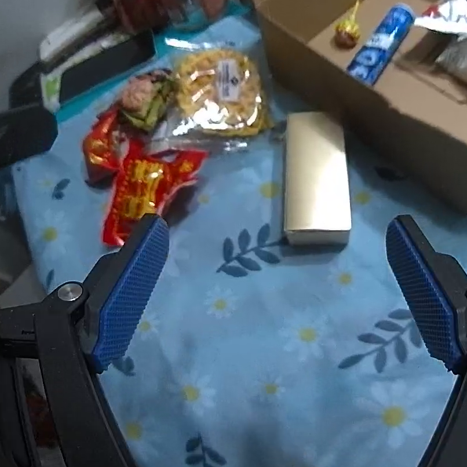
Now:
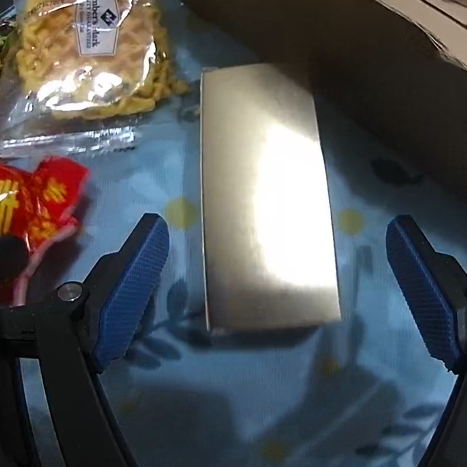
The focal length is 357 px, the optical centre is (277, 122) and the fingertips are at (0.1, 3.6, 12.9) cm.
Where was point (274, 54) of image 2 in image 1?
[323, 107]
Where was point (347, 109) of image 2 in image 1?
[363, 138]
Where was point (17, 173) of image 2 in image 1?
[162, 161]
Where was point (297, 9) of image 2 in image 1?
[334, 86]
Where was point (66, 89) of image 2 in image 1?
[213, 119]
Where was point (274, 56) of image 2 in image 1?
[323, 108]
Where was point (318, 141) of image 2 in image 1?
[345, 155]
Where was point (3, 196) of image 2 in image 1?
[155, 174]
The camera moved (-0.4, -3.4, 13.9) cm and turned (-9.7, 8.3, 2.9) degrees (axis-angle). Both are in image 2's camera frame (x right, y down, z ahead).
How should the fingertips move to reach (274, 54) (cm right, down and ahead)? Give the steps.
Same point in image 1: (323, 107)
Lens distortion: small
With the camera's turn undone = (323, 107) rotated by (9.7, -8.3, -2.9) degrees = (269, 45)
Disparity in y = 45 - 54 = -9 px, too small to triangulate
Depth by eye ≈ 16.9 cm
Right of the camera = (x - centre x) × depth / focal length = (274 - 277) × 16.9 / 357 = -0.1 cm
Down from the camera = (y - centre y) × depth / focal length = (54 - 122) × 16.9 / 357 = -3.2 cm
Offset = (right, down, depth) - fingertips = (-0.1, -3.2, 16.9) - (0.1, 3.6, 12.9) = (-0.2, -6.8, 4.0) cm
Would closing now pinch that exact spot? no
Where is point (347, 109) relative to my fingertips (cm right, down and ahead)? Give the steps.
Same point in image 1: (363, 138)
Lens distortion: small
With the camera's turn undone = (363, 138) rotated by (9.7, -8.3, -2.9) degrees = (309, 75)
Disparity in x = 309 - 347 = -38 px
Pixels from centre = 309 - 277 = 32 px
Depth = (focal length × move right - pixels from centre × move ahead) / disparity = (357 × (-0.4) - 32 × 13.9) / (-38) = (-142.8 - 444.8) / (-38) = -587.6 / (-38) = 15.5 cm
Right of the camera = (x - centre x) × depth / focal length = (347 - 277) × 15.5 / 357 = 3.0 cm
Down from the camera = (y - centre y) × depth / focal length = (109 - 122) × 15.5 / 357 = -0.6 cm
Offset = (right, down, depth) - fingertips = (3.0, -0.6, 15.5) - (0.1, 3.6, 12.9) = (2.9, -4.2, 2.6) cm
Would closing now pinch that exact spot? no
